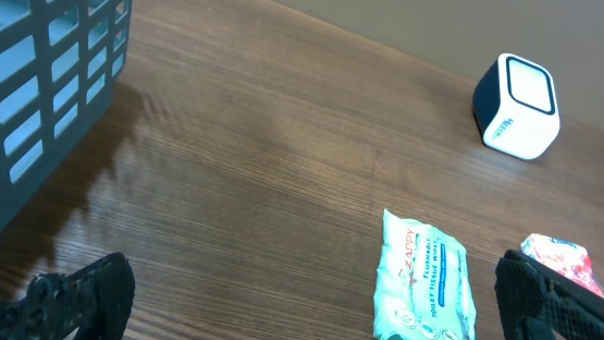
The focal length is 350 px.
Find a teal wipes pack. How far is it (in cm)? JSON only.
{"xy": [424, 276], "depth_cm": 25.5}
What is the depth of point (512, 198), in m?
0.404
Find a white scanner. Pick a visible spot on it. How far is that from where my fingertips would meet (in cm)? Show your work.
Where the fingertips would meet: at (313, 271), depth ≈ 9.5 cm
White scanner: at (517, 106), depth ≈ 44.1 cm
Forward = object depth - fingertip depth = 44.1 - 9.5 = 34.6 cm
Right of the fingertips ≈ 25.3 cm
Down from the fingertips ≈ -8.5 cm
Straight-line distance = sqrt(forward^2 + right^2 + down^2) = sqrt(34.6^2 + 25.3^2 + (-8.5)^2) = 43.7 cm
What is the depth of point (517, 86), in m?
0.460
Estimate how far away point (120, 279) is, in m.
0.087
